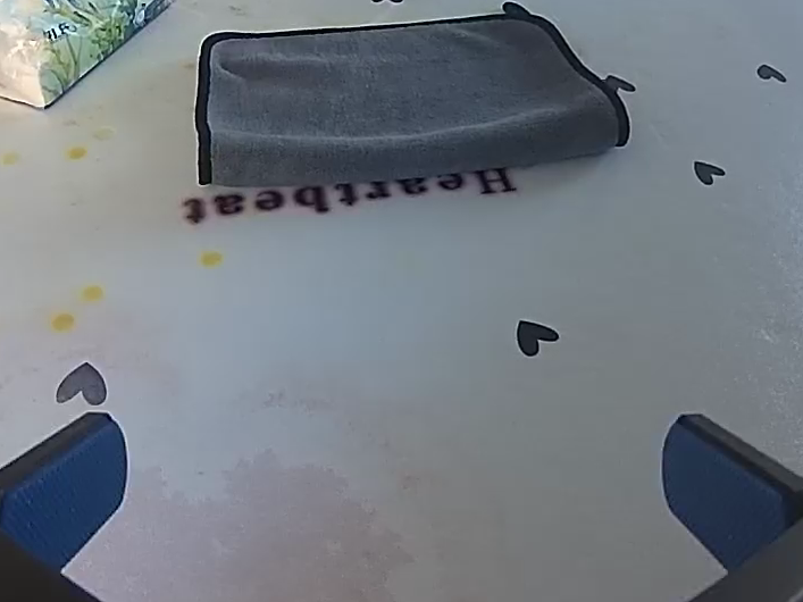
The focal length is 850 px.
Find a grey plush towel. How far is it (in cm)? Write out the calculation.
Location: (393, 101)
Opposite edges: (195, 118), (597, 76)
Size in pixels = sqrt((597 - 195)^2 + (118 - 76)^2) = 404 px
True size: about 29.8 cm
Distance from the camera = focal length * true size / size in pixels = 850 * 29.8 / 404 = 62.7 cm
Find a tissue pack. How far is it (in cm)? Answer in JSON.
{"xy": [65, 19], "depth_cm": 59.6}
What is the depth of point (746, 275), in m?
0.520
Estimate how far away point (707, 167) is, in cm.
59.6
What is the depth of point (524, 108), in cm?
59.5
